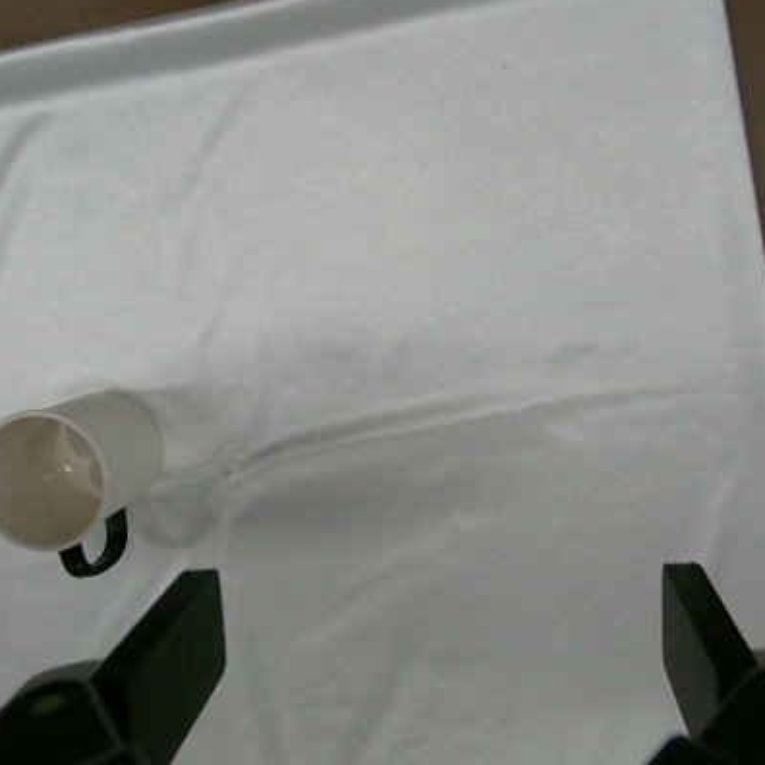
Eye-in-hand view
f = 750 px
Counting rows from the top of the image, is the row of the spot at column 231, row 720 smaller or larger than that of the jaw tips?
larger
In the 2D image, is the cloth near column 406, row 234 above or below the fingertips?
above
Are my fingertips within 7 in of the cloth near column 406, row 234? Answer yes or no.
no
